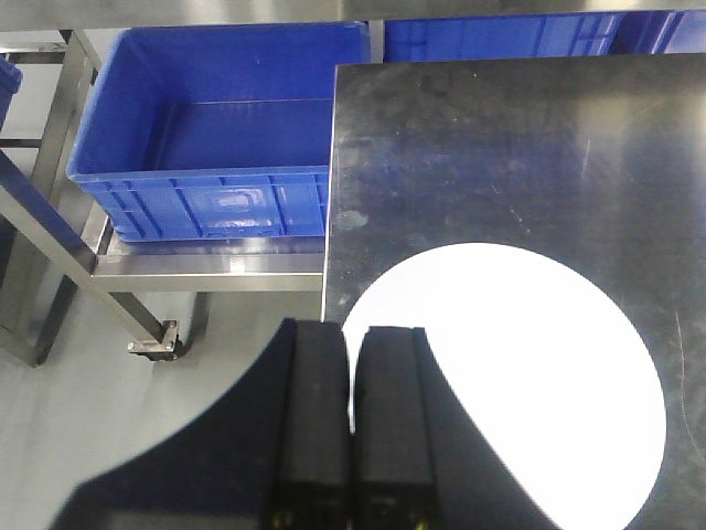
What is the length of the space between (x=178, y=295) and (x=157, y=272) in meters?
0.49

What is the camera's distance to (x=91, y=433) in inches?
45.76

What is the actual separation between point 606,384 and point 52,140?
4.491ft

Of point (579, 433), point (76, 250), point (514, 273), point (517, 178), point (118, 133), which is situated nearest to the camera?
point (579, 433)

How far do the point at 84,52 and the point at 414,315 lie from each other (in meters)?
1.38

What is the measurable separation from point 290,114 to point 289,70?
0.267 feet

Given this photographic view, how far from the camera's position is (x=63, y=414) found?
3.901ft

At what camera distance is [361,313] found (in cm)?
34.7

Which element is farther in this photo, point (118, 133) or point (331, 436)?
point (118, 133)

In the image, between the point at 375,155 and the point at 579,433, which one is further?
the point at 375,155

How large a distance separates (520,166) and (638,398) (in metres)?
0.19

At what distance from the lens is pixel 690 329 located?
1.126ft

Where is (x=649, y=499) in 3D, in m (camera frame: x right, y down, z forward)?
(0.165, 0.139, 0.295)

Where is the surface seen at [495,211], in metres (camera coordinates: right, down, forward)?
(0.113, -0.022, 0.401)

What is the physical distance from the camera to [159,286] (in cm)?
89.2

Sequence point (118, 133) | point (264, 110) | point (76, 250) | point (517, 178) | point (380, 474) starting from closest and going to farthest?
point (380, 474) → point (517, 178) → point (76, 250) → point (118, 133) → point (264, 110)

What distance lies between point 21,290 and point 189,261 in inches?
26.14

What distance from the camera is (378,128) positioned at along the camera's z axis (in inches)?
17.88

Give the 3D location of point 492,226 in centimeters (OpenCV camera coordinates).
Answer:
(10.9, -1.0, 39.4)

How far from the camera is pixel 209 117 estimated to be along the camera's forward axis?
1.05 metres

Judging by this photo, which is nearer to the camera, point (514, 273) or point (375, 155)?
point (514, 273)

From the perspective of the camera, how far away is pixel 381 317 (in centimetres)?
35.7

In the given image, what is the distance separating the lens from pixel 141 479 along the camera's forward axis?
0.207 feet
